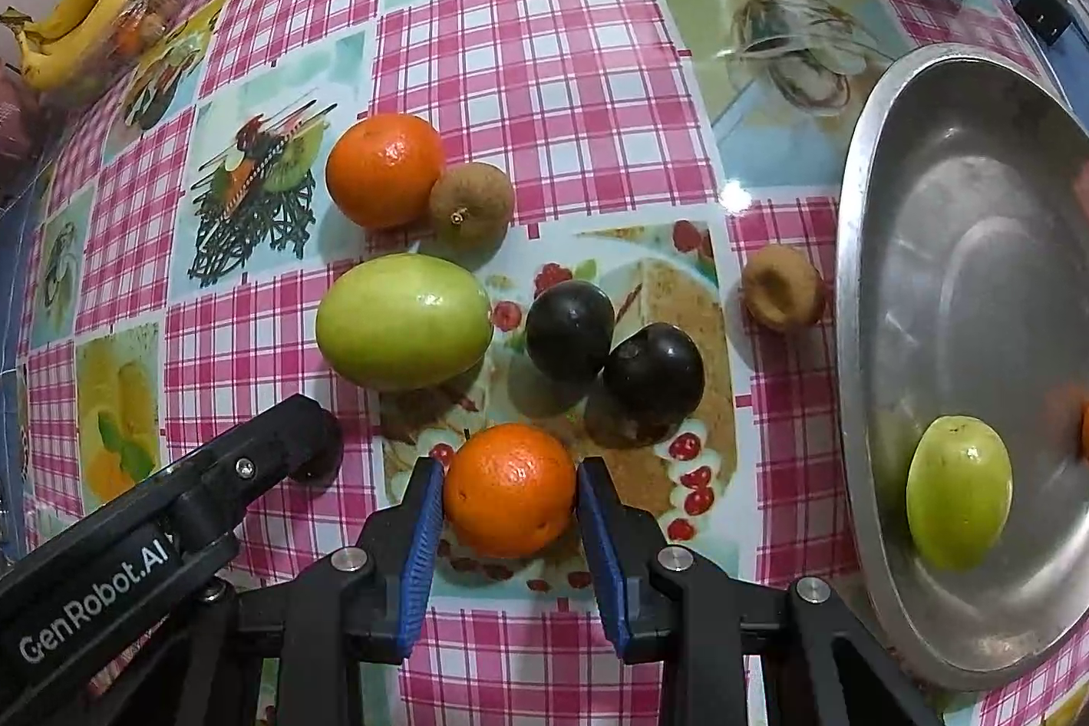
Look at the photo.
Q: After the wrist spins the camera half a turn around its viewing axis, where would the kiwi be relative to the brown fruit near 783,299: right or left?
A: right
Q: With a barrier placed midway between the brown fruit near 783,299 and the kiwi, which side of it in the image, right or left, would the arm reach to grab the kiwi?
A: left
